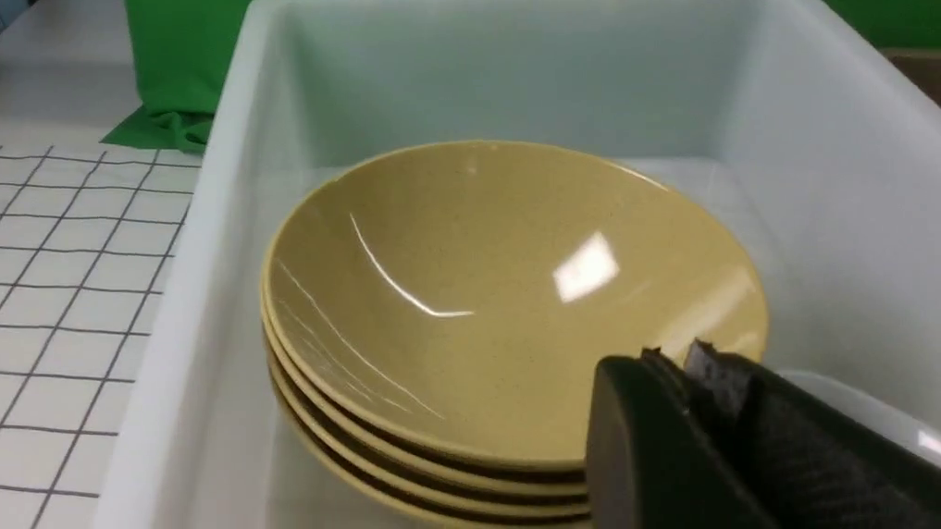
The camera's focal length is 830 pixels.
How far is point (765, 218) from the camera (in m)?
0.604
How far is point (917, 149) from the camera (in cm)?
45.0
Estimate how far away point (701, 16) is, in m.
0.623
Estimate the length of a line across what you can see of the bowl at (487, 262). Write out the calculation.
True size ≈ 21.5 cm
Opposite edges: (263, 277), (766, 333)
Apparent size = sqrt((766 - 263)^2 + (333 - 277)^2) = 506 px
